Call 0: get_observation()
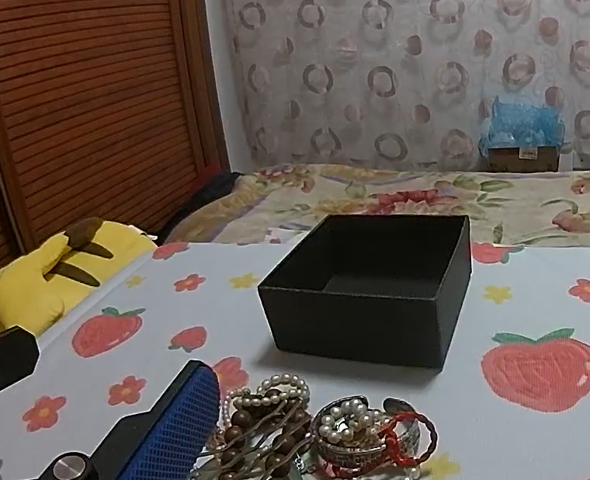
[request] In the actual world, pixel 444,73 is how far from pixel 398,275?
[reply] Close to 186.3 centimeters.
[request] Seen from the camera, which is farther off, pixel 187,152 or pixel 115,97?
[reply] That's pixel 187,152.
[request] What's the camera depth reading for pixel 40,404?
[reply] Roughly 35.0 centimeters.
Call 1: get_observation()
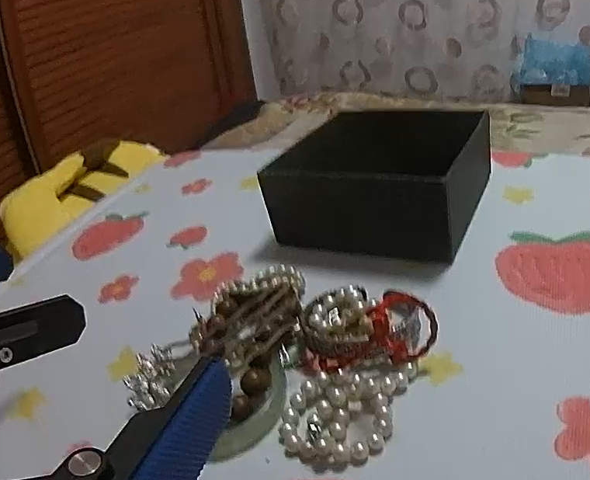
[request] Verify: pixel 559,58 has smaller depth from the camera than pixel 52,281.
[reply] No.
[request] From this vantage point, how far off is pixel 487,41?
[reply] The depth is 188.4 centimeters.
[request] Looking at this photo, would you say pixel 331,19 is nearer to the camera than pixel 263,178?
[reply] No.
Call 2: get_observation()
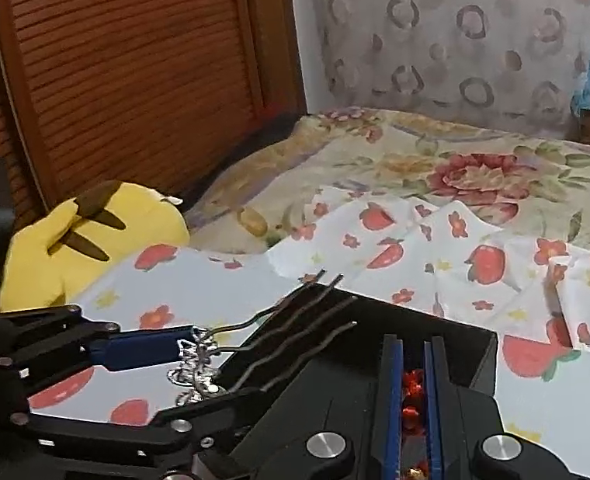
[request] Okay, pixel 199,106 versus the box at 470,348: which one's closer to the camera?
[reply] It looks like the box at 470,348 is nearer.
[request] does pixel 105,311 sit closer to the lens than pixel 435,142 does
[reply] Yes.
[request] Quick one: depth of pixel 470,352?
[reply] Maybe 24.1 centimeters.
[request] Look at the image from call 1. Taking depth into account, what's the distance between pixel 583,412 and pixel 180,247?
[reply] Approximately 30.6 centimeters.
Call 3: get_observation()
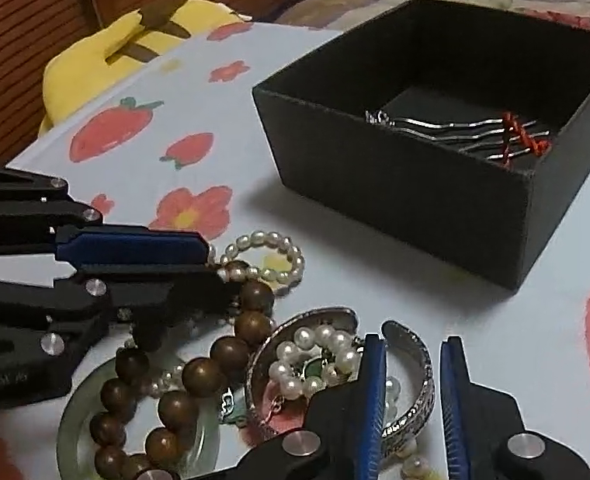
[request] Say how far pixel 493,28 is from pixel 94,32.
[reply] 88.7 centimeters
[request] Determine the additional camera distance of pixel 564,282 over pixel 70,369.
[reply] 3.9 centimeters, approximately.
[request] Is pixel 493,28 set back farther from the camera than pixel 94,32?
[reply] No.
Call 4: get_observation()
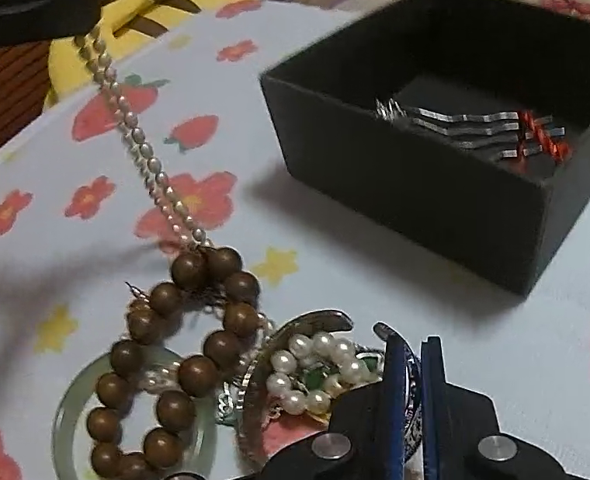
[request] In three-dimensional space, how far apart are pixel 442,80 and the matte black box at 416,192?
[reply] I get 12.9 centimeters.
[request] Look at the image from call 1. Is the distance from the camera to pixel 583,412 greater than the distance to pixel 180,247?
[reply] No.
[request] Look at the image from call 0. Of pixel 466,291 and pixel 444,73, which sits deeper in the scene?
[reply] Pixel 444,73, I'd say.
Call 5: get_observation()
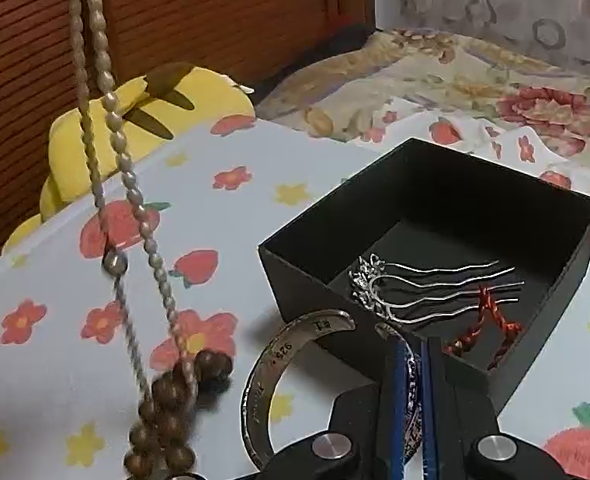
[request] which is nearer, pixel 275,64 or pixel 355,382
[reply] Should be pixel 355,382.
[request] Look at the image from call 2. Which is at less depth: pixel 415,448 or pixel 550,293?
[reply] Pixel 415,448 is nearer the lens.
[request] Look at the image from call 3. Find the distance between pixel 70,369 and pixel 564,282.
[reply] approx 16.9 centimeters
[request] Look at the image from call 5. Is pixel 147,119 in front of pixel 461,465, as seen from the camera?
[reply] No.
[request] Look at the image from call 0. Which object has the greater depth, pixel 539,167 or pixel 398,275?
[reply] Pixel 539,167 is more distant.
